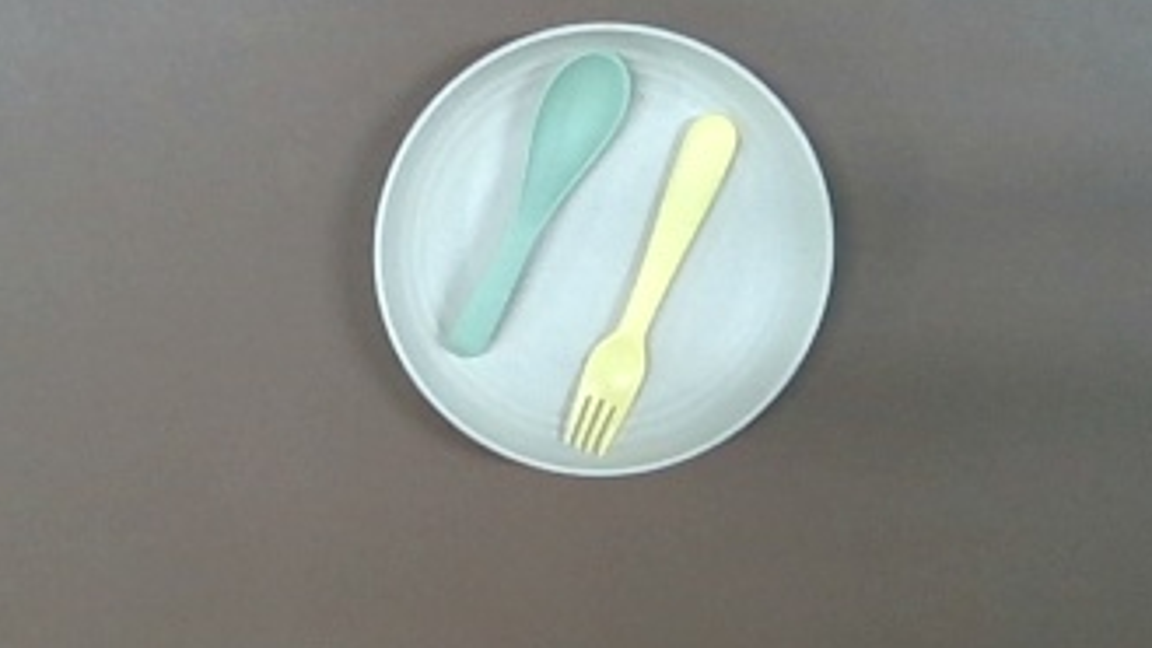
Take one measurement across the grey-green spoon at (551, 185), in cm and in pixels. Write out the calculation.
Actual size ~ 13.7 cm
Endpoints: (488, 344), (604, 54)
Size in pixels = sqrt((604 - 488)**2 + (344 - 54)**2) = 312 px
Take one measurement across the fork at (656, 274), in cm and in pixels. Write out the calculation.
Actual size ~ 16.2 cm
Endpoints: (580, 450), (725, 116)
Size in pixels = sqrt((725 - 580)**2 + (450 - 116)**2) = 364 px
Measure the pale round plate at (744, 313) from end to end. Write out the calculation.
Actual size ~ 20.0 cm
Endpoints: (376, 250), (831, 250)
Size in pixels = 831 - 376 = 455 px
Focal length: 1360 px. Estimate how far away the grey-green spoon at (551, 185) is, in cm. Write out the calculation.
Distance = focal length * actual size / size in pixels = 1360 * 13.7 / 312 = 59.7 cm
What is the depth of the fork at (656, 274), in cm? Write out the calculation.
Distance = focal length * actual size / size in pixels = 1360 * 16.2 / 364 = 60.5 cm
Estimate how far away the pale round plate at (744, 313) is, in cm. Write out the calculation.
Distance = focal length * actual size / size in pixels = 1360 * 20.0 / 455 = 59.8 cm
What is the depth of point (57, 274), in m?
0.621
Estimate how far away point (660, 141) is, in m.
0.604
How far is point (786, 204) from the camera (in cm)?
59.9
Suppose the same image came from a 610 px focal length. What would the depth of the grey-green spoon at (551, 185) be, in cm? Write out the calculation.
Distance = focal length * actual size / size in pixels = 610 * 13.7 / 312 = 26.8 cm
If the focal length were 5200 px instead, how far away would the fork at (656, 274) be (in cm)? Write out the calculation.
Distance = focal length * actual size / size in pixels = 5200 * 16.2 / 364 = 231.4 cm
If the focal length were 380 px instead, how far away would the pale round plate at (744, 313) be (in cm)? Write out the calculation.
Distance = focal length * actual size / size in pixels = 380 * 20.0 / 455 = 16.7 cm
